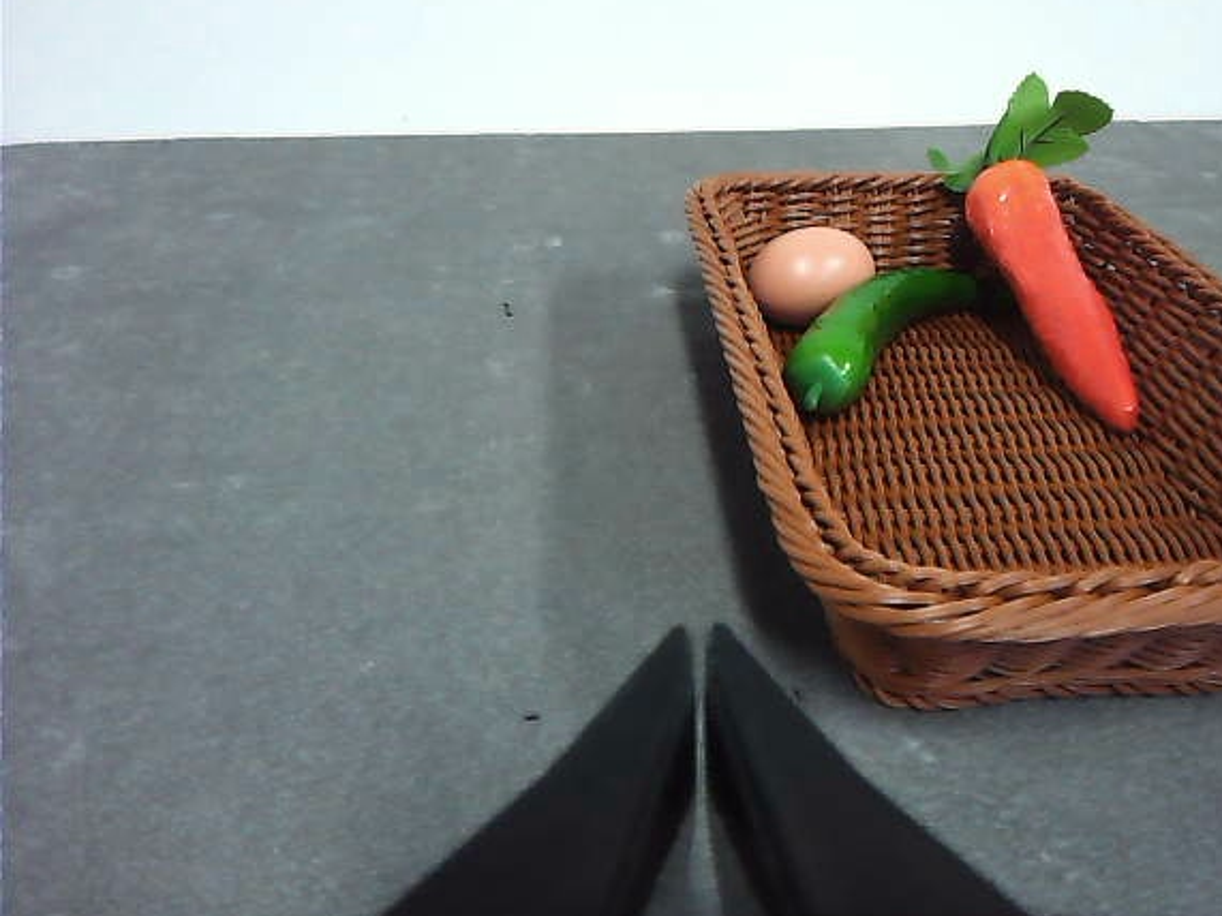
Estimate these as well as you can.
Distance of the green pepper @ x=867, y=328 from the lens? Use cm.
Roughly 38.3cm from the viewpoint.

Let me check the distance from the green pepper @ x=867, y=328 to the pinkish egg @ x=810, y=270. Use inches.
It's about 2.0in.

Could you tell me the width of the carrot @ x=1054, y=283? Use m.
0.029m or so.

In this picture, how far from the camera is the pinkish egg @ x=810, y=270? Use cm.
Roughly 41.9cm.

